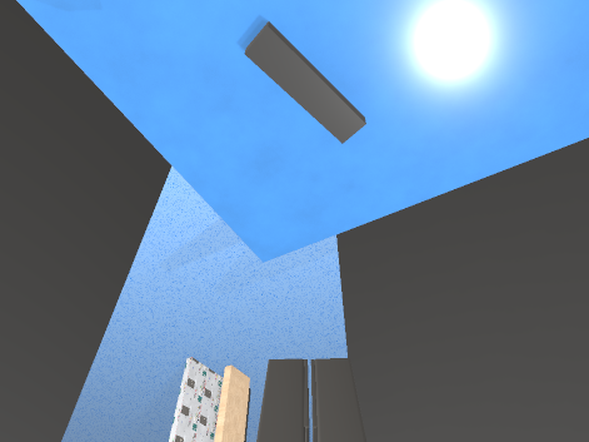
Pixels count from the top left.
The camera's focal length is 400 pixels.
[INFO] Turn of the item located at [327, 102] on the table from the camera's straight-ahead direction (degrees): 47
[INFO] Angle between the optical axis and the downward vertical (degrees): 43
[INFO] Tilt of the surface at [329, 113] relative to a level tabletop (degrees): 0
